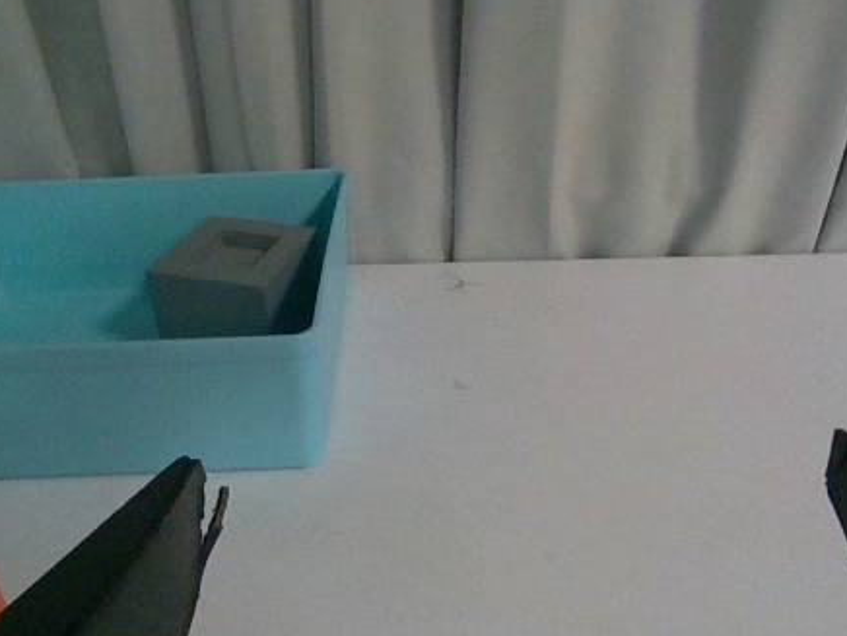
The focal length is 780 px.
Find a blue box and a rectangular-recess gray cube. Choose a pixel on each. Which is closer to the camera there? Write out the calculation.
Blue box: at (37, 314), depth ≈ 63.3 cm
Rectangular-recess gray cube: at (222, 281), depth ≈ 49.9 cm
Comparison: 49.9 < 63.3
Closer to the camera: rectangular-recess gray cube
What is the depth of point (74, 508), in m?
0.451
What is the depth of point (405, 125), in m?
0.622
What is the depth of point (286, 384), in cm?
43.1
